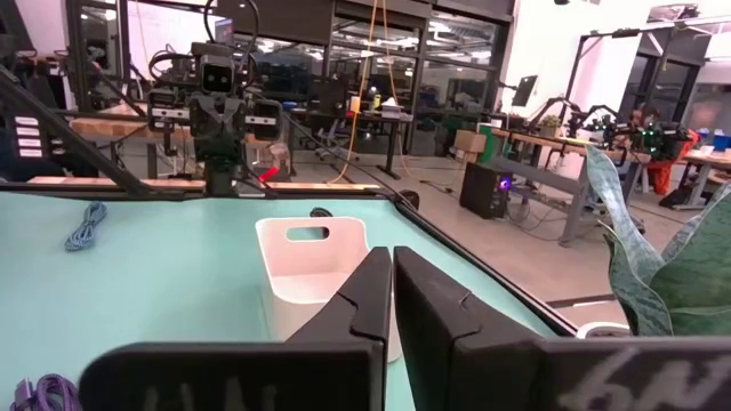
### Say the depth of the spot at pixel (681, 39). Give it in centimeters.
Approx. 430.1 centimeters.

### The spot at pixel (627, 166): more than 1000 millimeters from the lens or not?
Yes.

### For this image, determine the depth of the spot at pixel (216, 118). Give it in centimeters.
Approx. 51.2 centimeters.

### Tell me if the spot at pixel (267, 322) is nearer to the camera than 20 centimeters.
No.

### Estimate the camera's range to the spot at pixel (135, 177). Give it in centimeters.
Approx. 65.8 centimeters.

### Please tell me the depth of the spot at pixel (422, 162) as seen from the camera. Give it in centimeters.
Approx. 555.5 centimeters.

